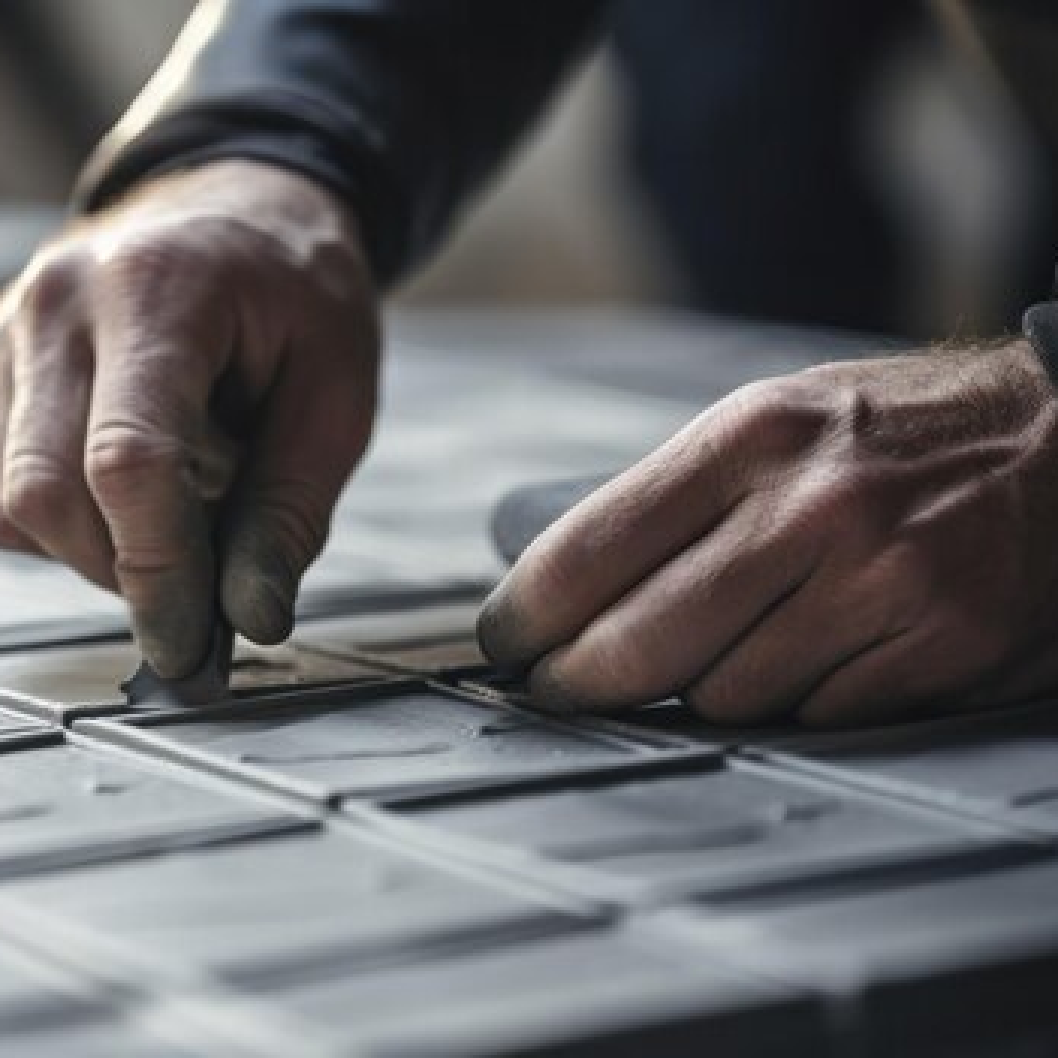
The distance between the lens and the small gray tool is 1.39 m.
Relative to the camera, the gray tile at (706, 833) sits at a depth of 1.23 m.
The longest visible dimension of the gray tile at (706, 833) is 0.18 m.
